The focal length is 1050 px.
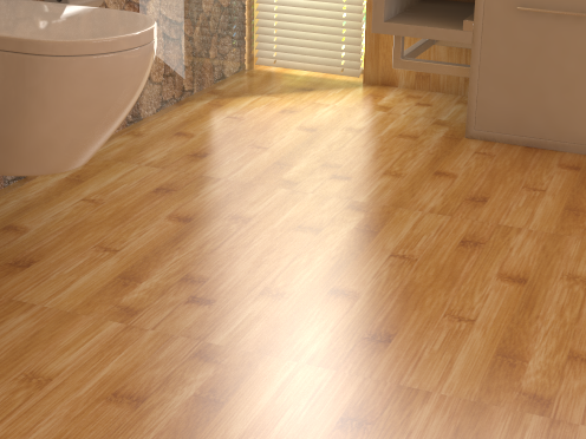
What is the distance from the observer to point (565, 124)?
314 cm

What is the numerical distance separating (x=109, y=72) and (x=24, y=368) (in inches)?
25.3

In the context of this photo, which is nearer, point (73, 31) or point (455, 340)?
point (455, 340)

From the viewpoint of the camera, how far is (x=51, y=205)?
2684mm

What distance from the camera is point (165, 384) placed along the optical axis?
190 cm

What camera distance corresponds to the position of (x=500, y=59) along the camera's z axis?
3.15m

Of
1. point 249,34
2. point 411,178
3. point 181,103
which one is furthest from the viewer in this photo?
point 249,34

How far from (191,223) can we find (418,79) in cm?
149

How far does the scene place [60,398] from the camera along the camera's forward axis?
186cm

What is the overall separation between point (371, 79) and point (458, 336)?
1949 millimetres

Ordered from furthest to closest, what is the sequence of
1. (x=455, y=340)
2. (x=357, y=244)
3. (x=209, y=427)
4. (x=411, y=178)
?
(x=411, y=178)
(x=357, y=244)
(x=455, y=340)
(x=209, y=427)

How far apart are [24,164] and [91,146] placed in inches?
5.9

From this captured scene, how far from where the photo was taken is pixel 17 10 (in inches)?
95.6

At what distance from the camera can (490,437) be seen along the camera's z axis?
1756 mm

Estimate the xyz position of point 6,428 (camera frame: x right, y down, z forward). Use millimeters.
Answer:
(-466, 340, 1769)

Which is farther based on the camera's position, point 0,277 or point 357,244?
point 357,244

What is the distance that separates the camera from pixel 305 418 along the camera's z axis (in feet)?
5.92

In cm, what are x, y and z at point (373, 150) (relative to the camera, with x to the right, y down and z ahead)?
(24, -21, 315)

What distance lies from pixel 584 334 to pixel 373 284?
1.51ft

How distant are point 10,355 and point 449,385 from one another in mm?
809

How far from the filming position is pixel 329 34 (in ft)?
12.8

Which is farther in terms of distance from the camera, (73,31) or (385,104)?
(385,104)

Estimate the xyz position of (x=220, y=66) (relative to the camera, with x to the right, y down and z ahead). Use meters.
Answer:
(-0.26, -0.55, 3.78)
